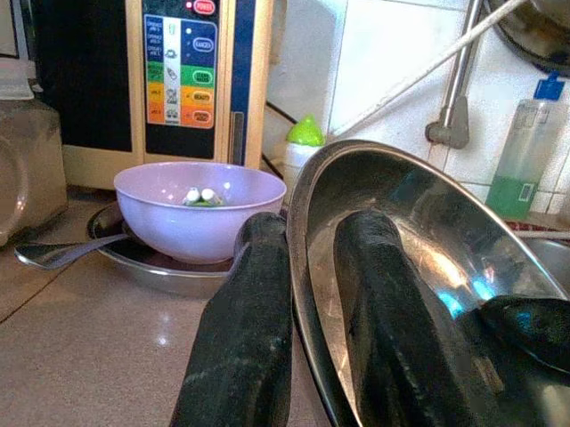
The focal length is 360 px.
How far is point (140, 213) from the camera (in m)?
0.26
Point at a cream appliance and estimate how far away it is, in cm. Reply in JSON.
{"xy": [151, 80], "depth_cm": 35.3}
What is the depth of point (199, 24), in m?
0.34
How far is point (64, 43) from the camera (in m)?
0.34
